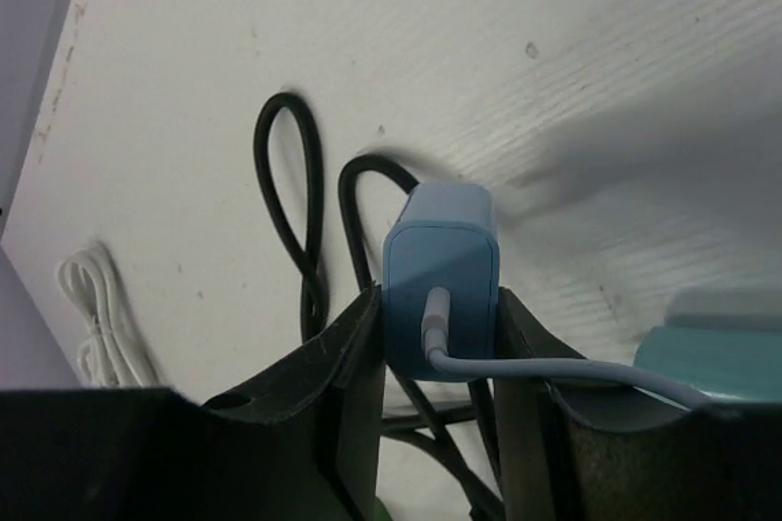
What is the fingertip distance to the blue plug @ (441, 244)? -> It's 0.027 m.
